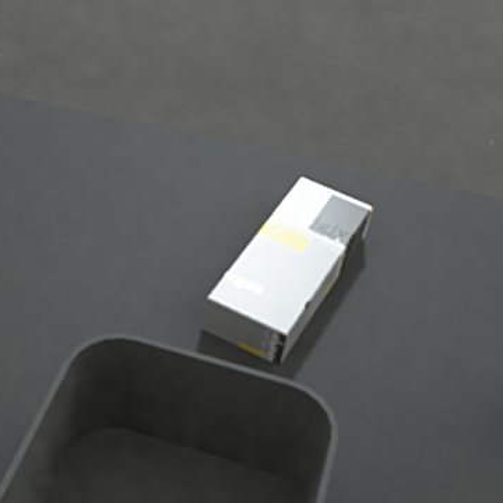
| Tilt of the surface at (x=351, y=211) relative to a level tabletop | 0 deg |
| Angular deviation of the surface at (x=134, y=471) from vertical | 90 deg |
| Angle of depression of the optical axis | 42 deg |
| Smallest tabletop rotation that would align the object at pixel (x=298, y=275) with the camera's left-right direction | 64 deg |
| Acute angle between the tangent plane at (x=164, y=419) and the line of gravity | 0 deg |
